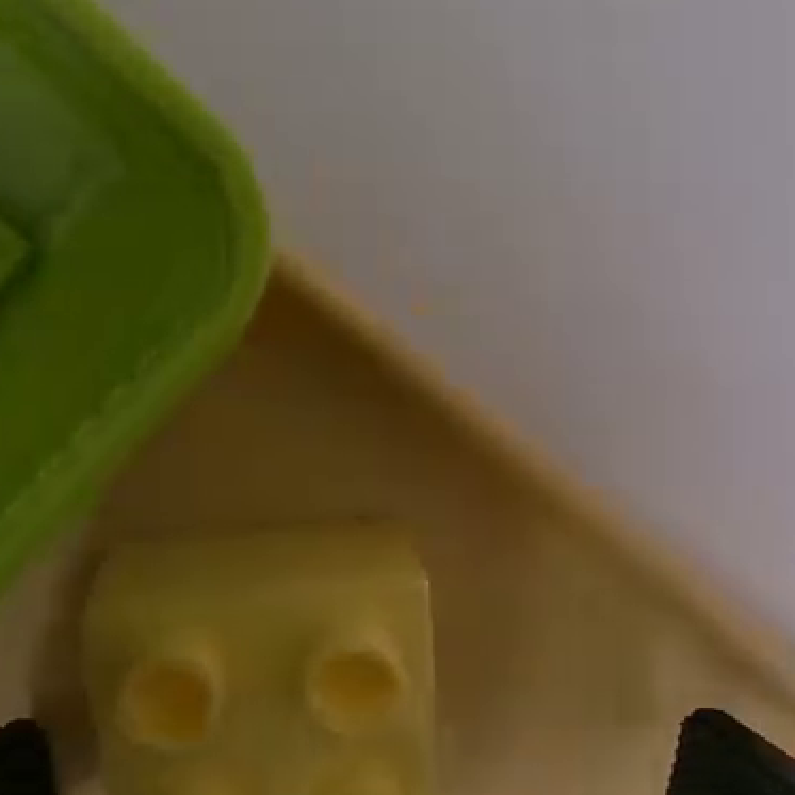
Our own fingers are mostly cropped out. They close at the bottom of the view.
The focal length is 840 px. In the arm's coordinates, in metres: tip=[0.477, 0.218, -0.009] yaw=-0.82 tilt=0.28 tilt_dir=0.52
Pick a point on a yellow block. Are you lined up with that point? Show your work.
Yellow block: pixel (269, 732)
Going straight down, the gripper lands at: (365, 761)
Error right in the image ~ -0.010 m
Error up in the image ~ 0.010 m
Image right, in the arm's axes = (cos(yaw), sin(yaw)) = (cos(-0.82), sin(-0.82)) = (0.682, -0.731)
Image up, in the arm's axes = (-sin(yaw), cos(yaw)) = (0.731, 0.682)
Move = error right * image right + error up * image up = -0.010 * (0.682, -0.731) + 0.010 * (0.731, 0.682) = (0.000, 0.014) m
Target = tip + move = (0.477, 0.218) + (0.000, 0.014) = (0.477, 0.232) m
Length of the move = sqrt(0.000**2 + 0.014**2) = 0.014 m
Lined up (within 0.02 m)? 0.014 < 0.02, so yes
